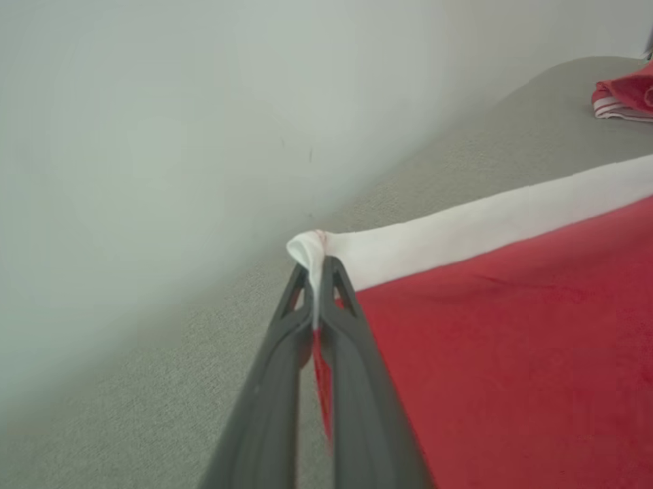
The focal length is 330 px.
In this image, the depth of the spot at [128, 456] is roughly 0.203 meters.
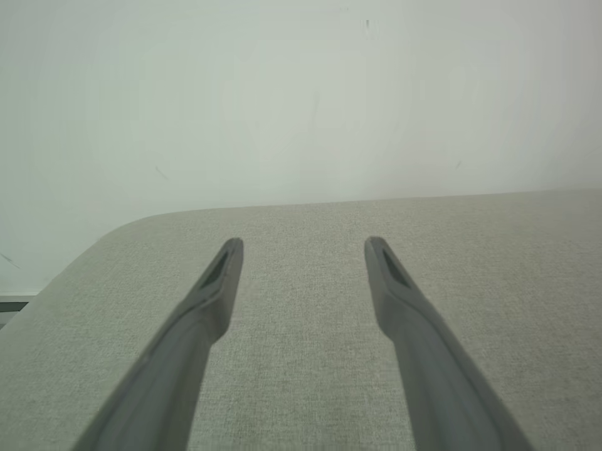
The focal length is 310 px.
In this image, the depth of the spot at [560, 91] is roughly 0.532 meters.
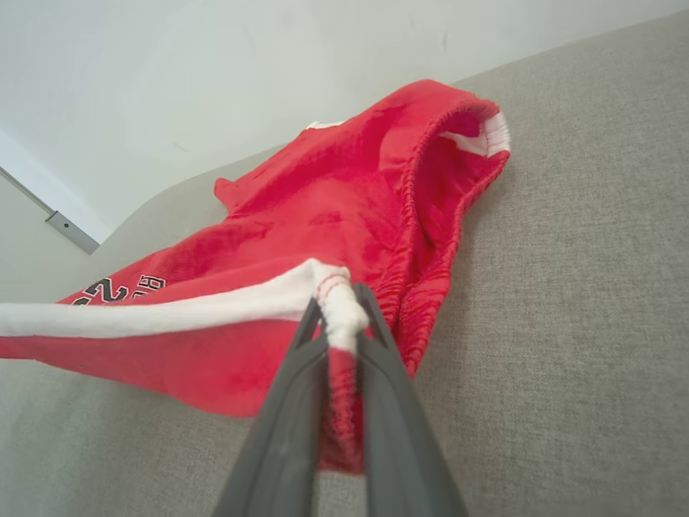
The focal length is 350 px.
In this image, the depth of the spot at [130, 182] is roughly 0.934 meters.
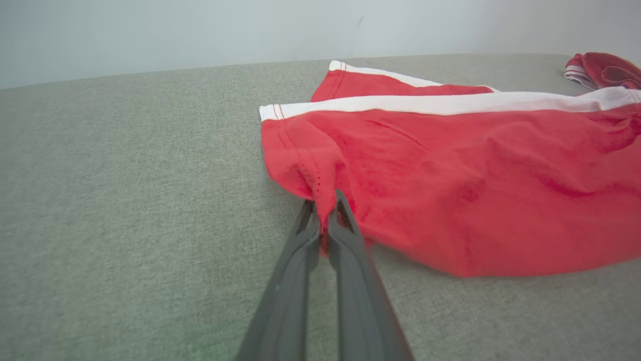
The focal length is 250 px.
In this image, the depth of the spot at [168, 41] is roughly 0.373 meters.
